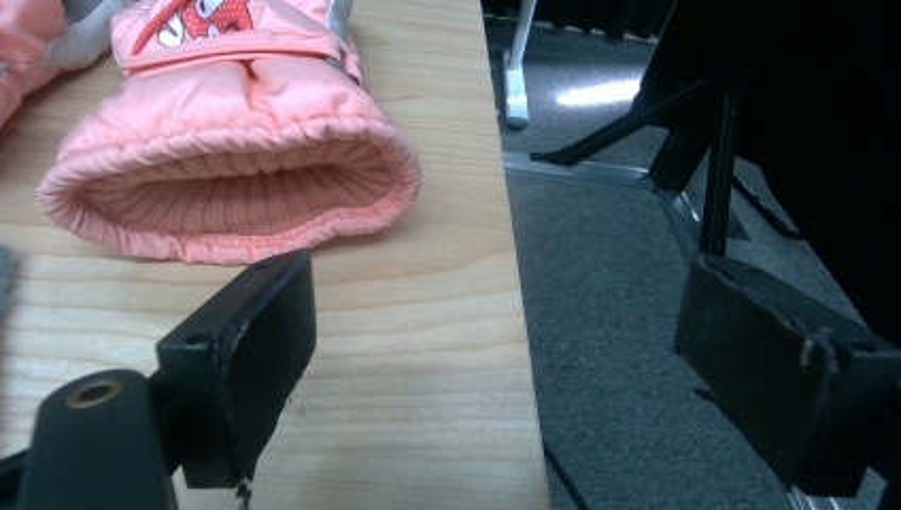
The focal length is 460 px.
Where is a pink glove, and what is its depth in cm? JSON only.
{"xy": [230, 177], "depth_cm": 13.9}
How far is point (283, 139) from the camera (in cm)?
12.0
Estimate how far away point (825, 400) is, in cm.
6.3
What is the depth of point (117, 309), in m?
0.132
